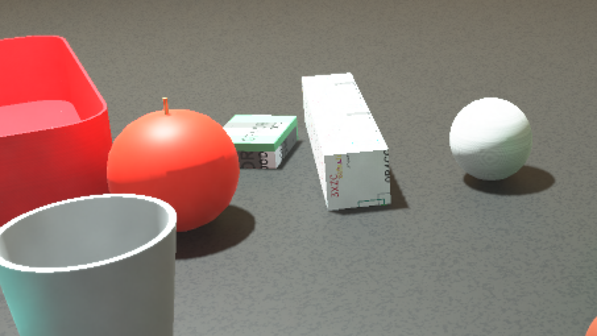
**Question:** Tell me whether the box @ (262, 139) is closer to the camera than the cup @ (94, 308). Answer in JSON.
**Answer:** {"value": false}

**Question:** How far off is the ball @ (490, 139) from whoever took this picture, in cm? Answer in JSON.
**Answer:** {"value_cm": 58.3}

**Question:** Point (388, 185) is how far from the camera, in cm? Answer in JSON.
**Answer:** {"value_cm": 58.8}

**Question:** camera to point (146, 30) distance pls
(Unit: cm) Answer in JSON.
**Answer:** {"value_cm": 116.8}

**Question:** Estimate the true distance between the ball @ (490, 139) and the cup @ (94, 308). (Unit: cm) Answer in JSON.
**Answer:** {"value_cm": 30.5}

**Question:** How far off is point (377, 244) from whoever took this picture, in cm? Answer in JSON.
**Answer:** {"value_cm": 54.0}

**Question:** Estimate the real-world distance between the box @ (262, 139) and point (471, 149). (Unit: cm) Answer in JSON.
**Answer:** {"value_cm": 16.2}

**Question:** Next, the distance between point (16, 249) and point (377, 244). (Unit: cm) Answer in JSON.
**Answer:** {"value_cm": 21.3}

